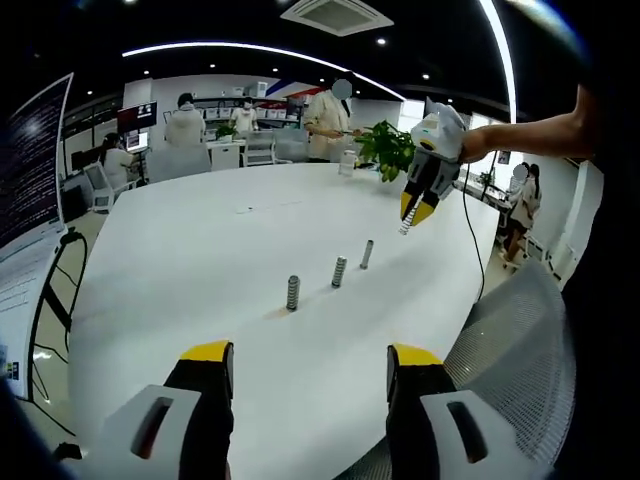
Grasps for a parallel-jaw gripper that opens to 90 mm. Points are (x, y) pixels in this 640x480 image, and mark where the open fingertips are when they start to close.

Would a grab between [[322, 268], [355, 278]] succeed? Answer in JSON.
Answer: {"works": true}

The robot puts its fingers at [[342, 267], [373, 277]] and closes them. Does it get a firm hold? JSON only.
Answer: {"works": false, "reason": "slips"}

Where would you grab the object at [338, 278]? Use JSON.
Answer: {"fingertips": [[324, 271], [352, 275]]}

